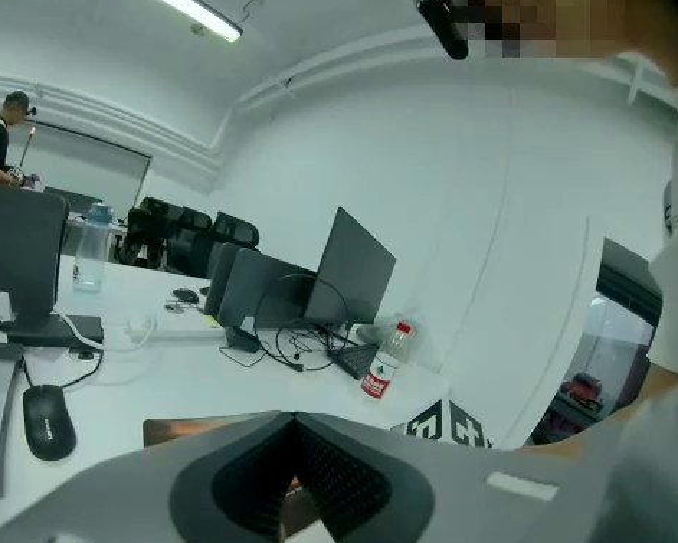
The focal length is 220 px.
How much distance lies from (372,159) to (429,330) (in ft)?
4.31

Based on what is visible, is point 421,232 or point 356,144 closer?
point 421,232

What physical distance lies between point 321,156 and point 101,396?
2.21m

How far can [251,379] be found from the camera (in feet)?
1.30

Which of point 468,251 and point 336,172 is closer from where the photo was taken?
point 468,251

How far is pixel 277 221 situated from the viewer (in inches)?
81.56

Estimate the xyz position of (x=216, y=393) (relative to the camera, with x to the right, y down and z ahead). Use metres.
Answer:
(-0.211, 0.216, 0.304)

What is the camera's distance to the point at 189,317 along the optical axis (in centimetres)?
48.0

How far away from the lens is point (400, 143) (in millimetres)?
1578

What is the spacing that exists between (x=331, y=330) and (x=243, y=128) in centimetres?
358.3

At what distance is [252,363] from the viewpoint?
46.3 centimetres

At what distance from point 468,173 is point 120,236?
11.089 ft

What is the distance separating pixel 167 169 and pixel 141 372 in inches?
138.52

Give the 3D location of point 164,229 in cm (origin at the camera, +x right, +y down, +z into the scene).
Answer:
(-189.5, -54.1, 194.4)

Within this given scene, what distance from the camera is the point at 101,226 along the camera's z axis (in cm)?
36.9

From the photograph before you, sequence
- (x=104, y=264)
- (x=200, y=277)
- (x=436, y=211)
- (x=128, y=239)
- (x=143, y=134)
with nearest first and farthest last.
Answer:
(x=104, y=264) → (x=200, y=277) → (x=436, y=211) → (x=128, y=239) → (x=143, y=134)

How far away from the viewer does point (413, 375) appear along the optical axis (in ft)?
2.98

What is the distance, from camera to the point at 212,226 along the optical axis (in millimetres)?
1196

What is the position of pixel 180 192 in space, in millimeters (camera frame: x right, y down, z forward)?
(-2312, -1302, 2704)

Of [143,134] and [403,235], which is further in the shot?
[143,134]

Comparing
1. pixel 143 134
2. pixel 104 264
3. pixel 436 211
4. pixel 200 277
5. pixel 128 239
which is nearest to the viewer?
pixel 104 264

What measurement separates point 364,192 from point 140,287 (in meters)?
1.53

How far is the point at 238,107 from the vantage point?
255.5 centimetres
